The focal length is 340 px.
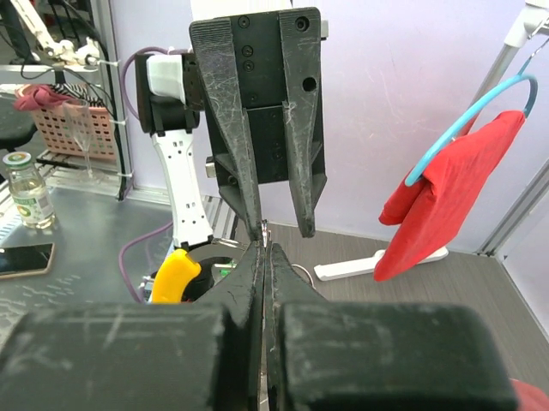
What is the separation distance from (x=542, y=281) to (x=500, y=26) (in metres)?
0.568

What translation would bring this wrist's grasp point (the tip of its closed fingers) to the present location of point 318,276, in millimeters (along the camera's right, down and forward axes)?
(109, 131, 588)

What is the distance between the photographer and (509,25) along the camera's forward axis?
0.614m

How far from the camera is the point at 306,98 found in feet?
0.578

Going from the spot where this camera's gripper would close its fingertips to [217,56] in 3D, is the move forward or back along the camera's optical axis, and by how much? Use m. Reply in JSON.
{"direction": "forward", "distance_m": 0.026}

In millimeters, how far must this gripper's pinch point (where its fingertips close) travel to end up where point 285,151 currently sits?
87

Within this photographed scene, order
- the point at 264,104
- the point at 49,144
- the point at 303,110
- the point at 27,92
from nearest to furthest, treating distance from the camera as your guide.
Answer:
1. the point at 303,110
2. the point at 264,104
3. the point at 27,92
4. the point at 49,144

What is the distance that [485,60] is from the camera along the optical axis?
2.148 ft

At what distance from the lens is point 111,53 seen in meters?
0.672

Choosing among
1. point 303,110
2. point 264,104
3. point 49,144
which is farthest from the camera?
point 49,144

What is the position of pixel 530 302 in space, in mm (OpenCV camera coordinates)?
(619, 222, 791)

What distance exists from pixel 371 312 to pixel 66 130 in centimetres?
104.2

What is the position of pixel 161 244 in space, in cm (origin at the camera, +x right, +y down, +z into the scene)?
(-24.4, 7.9, 75.8)

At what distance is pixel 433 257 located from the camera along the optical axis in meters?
0.842

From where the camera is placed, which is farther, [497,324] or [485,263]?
[485,263]

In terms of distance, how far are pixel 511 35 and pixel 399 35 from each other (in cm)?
21.9

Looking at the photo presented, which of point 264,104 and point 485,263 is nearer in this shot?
point 264,104

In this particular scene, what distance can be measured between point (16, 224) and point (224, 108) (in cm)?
78.4

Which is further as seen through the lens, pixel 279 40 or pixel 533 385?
pixel 533 385

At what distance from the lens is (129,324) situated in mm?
33

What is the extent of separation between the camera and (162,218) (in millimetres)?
829

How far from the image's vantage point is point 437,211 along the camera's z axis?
0.518 meters

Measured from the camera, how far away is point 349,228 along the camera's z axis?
0.921 meters

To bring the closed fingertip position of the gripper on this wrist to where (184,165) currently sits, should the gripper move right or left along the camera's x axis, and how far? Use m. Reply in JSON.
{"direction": "left", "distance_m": 0.138}

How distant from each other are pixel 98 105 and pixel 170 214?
1.073ft

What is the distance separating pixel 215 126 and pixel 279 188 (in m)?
0.648

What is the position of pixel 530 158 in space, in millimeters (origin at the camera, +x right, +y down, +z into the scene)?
(608, -118, 777)
